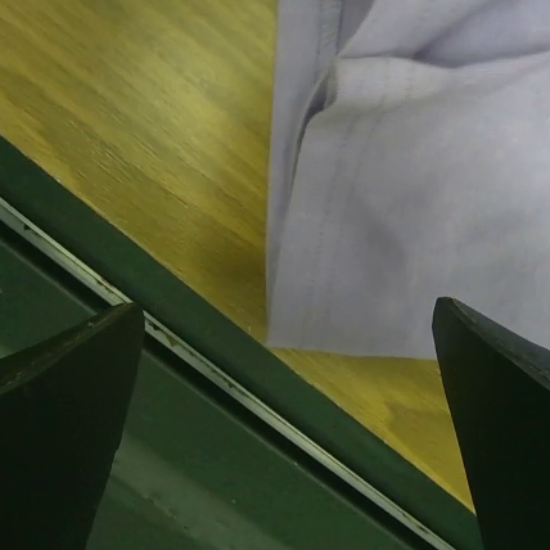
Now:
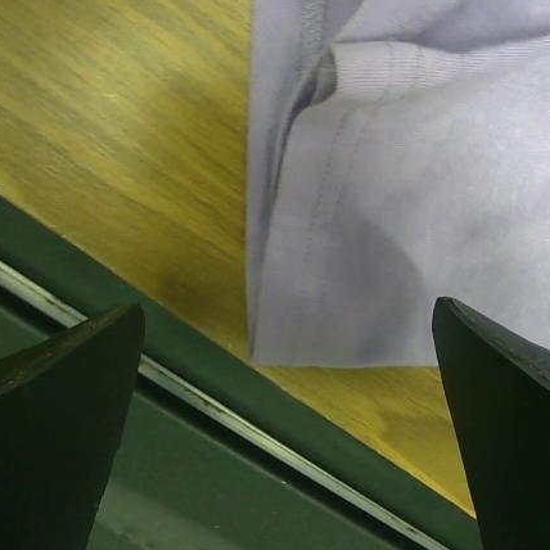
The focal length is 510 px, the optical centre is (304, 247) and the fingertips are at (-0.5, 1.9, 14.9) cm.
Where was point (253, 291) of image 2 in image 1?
[270, 279]
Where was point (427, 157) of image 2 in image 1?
[430, 162]
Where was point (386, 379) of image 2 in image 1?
[391, 370]
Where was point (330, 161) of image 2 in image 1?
[340, 163]
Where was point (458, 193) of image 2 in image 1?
[459, 197]
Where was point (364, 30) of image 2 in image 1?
[364, 47]
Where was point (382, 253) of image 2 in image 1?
[388, 250]
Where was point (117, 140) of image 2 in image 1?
[159, 140]
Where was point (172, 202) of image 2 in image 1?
[203, 195]
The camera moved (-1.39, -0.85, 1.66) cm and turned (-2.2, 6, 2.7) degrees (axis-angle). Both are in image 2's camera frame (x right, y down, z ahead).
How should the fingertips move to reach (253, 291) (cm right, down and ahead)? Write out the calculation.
Match in image 1: (270, 279)
Lens distortion: small
Without the rotation = (270, 279) rotated by (2.2, -6, -2.7) degrees = (217, 262)
Parallax in x = 217 - 253 = -36 px
Pixels from centre = 217 - 304 = -87 px
Depth = (focal length × move right - pixels from centre × move ahead) / parallax = (510 × (-1.39) - (-87) × 1.66) / (-36) = (-708.9 - (-144.42)) / (-36) = -564.48 / (-36) = 15.7 cm
Right of the camera = (x - centre x) × depth / focal length = (253 - 304) × 15.7 / 510 = -1.6 cm
Down from the camera = (y - centre y) × depth / focal length = (291 - 247) × 15.7 / 510 = 1.4 cm
From the fingertips = (right, down, depth) - fingertips = (-1.6, 1.4, 15.7) - (-0.5, 1.9, 14.9) = (-1.1, -0.5, 0.8) cm
If I closed now, would that point be between the fingertips? maybe
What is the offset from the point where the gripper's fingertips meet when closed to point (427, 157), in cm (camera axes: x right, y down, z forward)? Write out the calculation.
Match in image 1: (430, 162)
Lens distortion: small
Without the rotation = (430, 162) rotated by (2.2, -6, -2.7) degrees = (371, 139)
Parallax in x = 371 - 427 = -56 px
Pixels from centre = 371 - 304 = 67 px
Depth = (focal length × move right - pixels from centre × move ahead) / parallax = (510 × (-1.39) - 67 × 1.66) / (-56) = (-708.9 - 111.22) / (-56) = -820.12 / (-56) = 14.6 cm
Right of the camera = (x - centre x) × depth / focal length = (427 - 304) × 14.6 / 510 = 3.5 cm
Down from the camera = (y - centre y) × depth / focal length = (157 - 247) × 14.6 / 510 = -2.6 cm
From the fingertips = (right, down, depth) - fingertips = (3.5, -2.6, 14.6) - (-0.5, 1.9, 14.9) = (4.0, -4.5, -0.3) cm
If I closed now, would that point be between the fingertips? no
